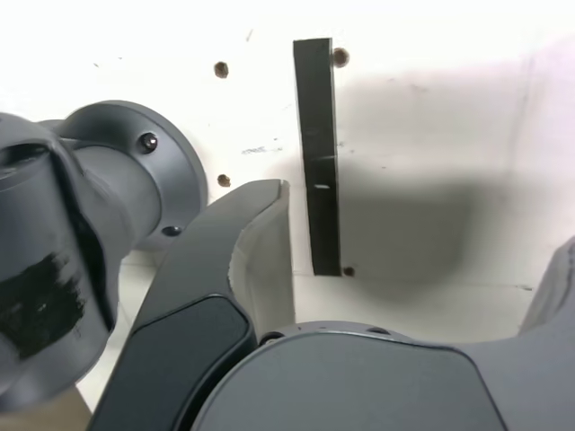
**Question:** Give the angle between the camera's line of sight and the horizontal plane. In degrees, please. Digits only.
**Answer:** 59

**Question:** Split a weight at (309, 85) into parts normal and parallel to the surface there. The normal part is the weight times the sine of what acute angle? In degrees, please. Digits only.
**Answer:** 90

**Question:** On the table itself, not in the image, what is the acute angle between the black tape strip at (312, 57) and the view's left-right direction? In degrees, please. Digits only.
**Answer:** 84

